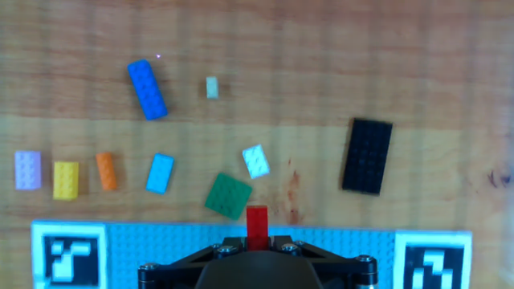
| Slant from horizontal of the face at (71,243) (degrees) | 1° |
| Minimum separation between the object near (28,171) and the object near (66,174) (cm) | 1.5 cm |
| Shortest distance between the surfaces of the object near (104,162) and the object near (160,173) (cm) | 2.7 cm |
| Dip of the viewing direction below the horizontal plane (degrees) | 87° |
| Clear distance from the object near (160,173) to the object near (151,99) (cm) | 2.9 cm |
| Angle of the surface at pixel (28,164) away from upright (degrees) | 86° |
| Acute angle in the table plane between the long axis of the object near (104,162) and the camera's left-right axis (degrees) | 85° |
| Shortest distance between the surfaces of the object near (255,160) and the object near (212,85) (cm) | 5.0 cm |
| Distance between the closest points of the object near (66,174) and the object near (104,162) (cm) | 1.8 cm |
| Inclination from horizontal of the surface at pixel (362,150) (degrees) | 1° |
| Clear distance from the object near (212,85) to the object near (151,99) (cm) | 3.6 cm |
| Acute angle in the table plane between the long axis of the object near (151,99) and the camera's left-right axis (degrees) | 71° |
